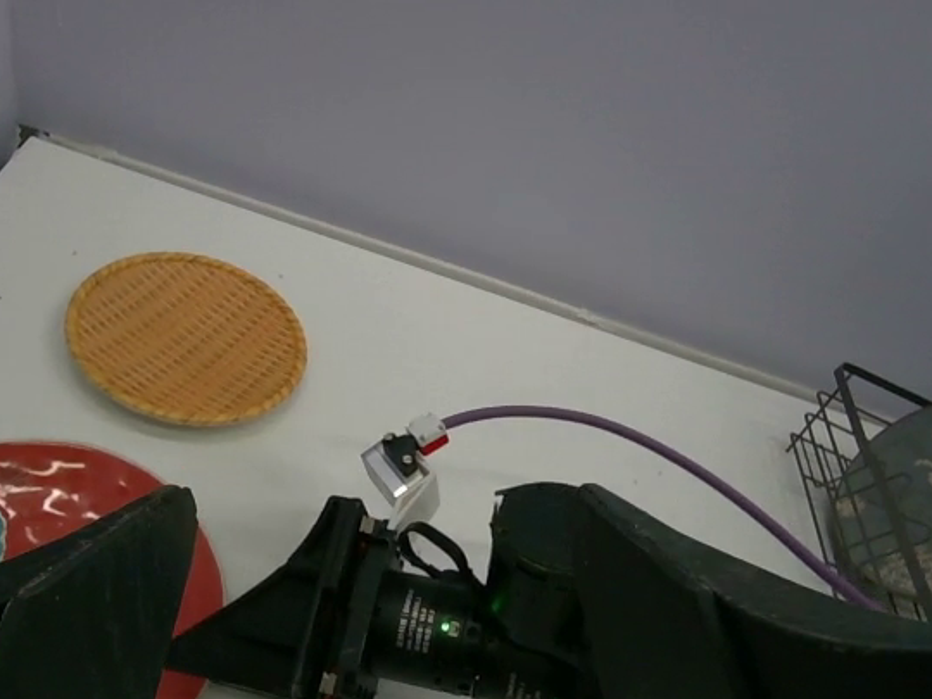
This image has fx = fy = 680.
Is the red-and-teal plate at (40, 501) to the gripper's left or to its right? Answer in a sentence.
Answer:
Measured against the claw, the red-and-teal plate at (40, 501) lies left.
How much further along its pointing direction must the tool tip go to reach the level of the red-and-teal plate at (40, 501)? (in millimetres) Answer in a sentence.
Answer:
Measured along the approach axis, the fingertips are short of the red-and-teal plate at (40, 501) by 134 mm.
